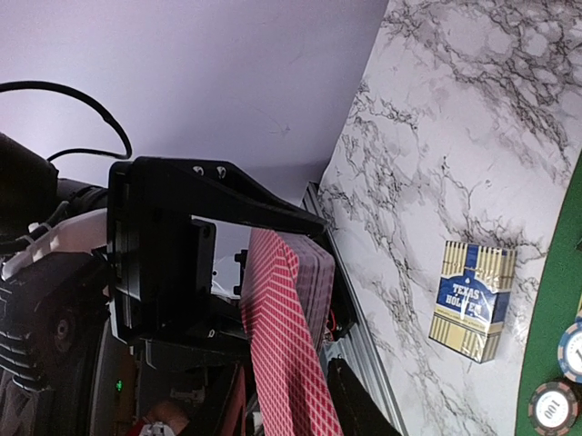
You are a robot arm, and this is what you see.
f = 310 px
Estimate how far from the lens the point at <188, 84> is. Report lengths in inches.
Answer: 18.6 in
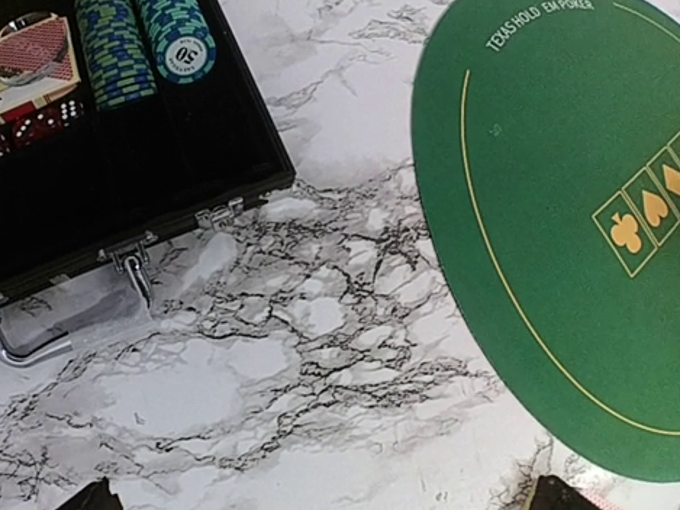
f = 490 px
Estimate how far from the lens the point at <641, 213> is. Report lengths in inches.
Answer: 13.3 in
